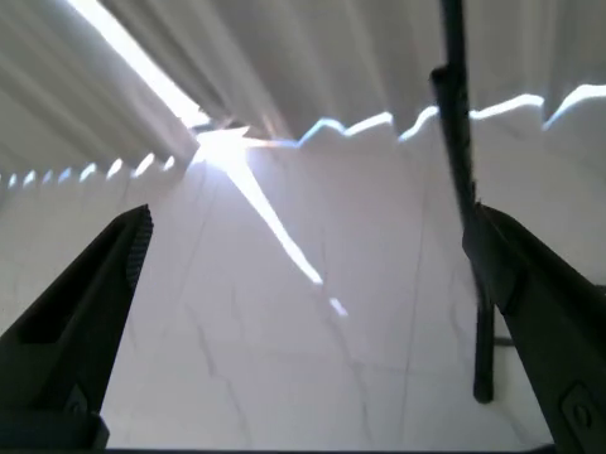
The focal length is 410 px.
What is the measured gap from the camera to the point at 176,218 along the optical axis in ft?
5.224

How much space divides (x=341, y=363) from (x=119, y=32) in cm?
122.4

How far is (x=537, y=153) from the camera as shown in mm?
1165

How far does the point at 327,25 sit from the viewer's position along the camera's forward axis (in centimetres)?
113.5

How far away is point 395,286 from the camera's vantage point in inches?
44.32

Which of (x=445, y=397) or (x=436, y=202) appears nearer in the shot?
(x=445, y=397)

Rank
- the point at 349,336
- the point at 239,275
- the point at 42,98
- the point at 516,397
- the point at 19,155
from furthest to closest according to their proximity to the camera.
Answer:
the point at 19,155
the point at 42,98
the point at 239,275
the point at 349,336
the point at 516,397

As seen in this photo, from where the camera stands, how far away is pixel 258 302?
1263 mm

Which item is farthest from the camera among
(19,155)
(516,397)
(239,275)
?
(19,155)

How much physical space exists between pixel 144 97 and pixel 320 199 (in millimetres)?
767

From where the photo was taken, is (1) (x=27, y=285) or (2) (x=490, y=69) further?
(1) (x=27, y=285)

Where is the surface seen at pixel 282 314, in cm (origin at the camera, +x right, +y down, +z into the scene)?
(-6.3, 25.9, 120.8)

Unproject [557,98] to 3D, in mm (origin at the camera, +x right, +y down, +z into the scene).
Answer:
(697, -353, 1170)

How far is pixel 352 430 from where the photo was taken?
0.982 metres

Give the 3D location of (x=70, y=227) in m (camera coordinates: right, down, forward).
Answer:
(-1.085, 0.003, 1.833)

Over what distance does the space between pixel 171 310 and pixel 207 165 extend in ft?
2.027

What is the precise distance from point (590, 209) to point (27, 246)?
86.91 inches

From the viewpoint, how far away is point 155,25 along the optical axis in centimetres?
122.8

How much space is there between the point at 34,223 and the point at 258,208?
1.290 metres

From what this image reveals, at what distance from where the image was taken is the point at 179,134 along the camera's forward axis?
1649 mm

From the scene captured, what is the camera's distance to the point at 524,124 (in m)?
1.223

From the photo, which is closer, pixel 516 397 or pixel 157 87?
pixel 516 397

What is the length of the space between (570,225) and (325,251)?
631 mm
